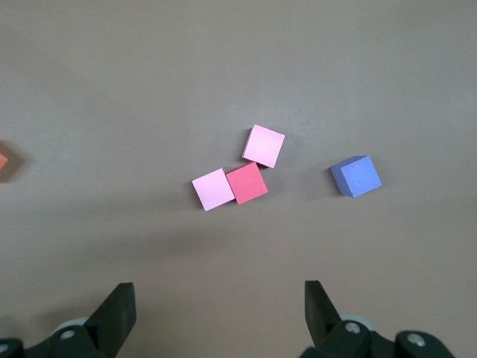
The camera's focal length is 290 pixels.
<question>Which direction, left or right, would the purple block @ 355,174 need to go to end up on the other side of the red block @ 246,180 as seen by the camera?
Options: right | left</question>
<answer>left</answer>
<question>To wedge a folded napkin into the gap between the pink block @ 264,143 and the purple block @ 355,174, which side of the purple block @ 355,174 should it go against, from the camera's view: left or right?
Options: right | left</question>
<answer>left</answer>
